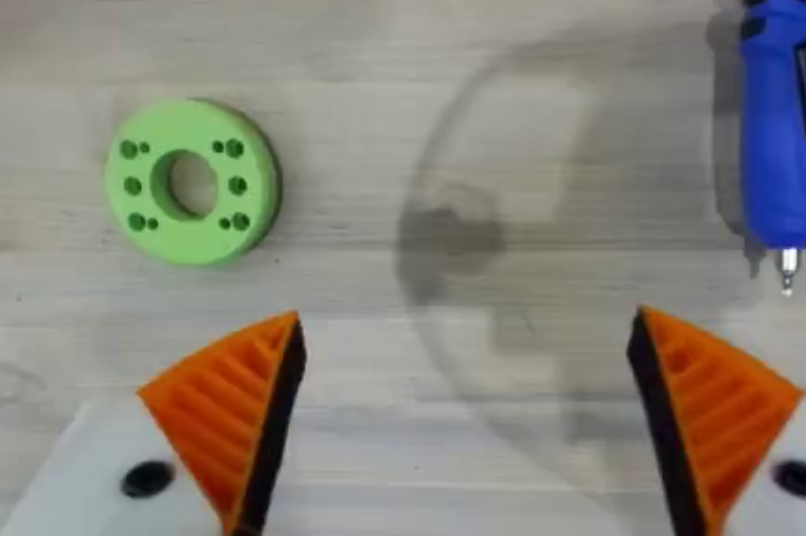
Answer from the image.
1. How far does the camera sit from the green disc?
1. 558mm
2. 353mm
2
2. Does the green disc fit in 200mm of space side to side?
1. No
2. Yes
2
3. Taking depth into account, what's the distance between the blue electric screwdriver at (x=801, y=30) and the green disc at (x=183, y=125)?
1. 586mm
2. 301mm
2
